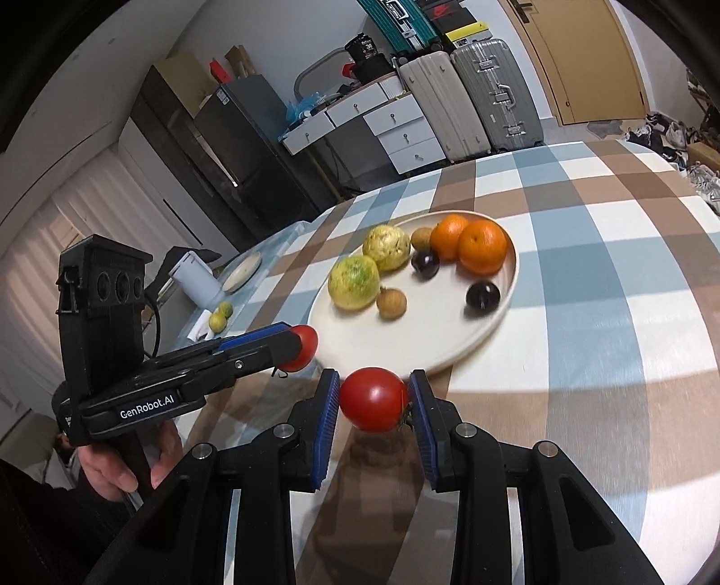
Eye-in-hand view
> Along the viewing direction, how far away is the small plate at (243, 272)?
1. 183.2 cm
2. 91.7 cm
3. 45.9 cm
2. 91.7 cm
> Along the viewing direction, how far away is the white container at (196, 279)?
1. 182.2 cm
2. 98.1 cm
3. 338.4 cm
2. 98.1 cm
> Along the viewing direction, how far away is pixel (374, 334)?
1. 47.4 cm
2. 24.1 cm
2. 24.1 cm
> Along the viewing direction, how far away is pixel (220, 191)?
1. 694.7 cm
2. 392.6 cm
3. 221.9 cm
3. 221.9 cm
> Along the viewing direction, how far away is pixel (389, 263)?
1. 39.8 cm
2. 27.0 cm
2. 27.0 cm
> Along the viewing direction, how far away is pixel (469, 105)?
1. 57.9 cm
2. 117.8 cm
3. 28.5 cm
2. 117.8 cm
